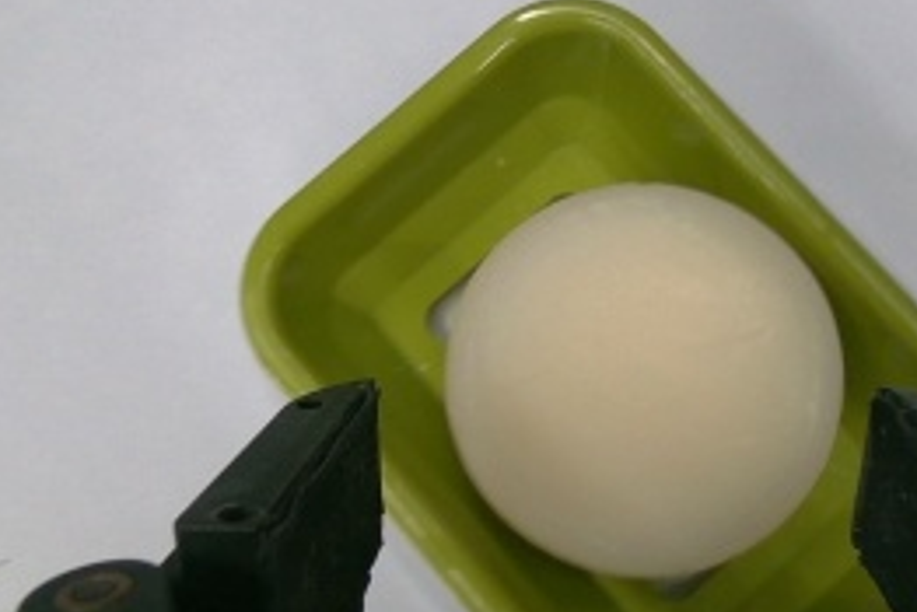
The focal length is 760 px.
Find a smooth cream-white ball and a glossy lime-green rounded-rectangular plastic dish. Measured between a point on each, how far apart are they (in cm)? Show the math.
Smooth cream-white ball: pixel (645, 379), depth ≈ 12.2 cm
Glossy lime-green rounded-rectangular plastic dish: pixel (330, 236), depth ≈ 14.2 cm
Offset in the image plane ≈ 6.2 cm
Depth offset = 14.2 - 12.2 = 2.0 cm
Distance = √(offset in the image plane² + depth offset²) = √(6.2² + 2.0²) = 6.5 cm
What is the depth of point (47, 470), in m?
0.171
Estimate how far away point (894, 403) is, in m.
0.091
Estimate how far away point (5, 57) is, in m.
0.182
